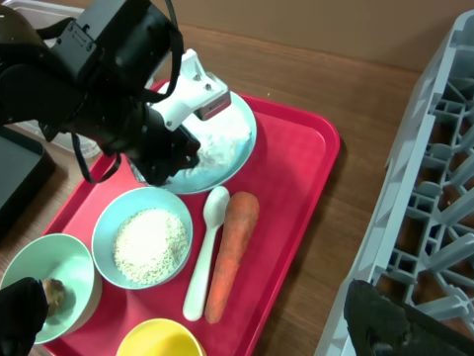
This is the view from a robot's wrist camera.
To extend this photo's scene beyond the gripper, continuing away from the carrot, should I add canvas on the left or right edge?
Left
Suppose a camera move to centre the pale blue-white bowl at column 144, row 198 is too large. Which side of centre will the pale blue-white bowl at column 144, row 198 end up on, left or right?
Right
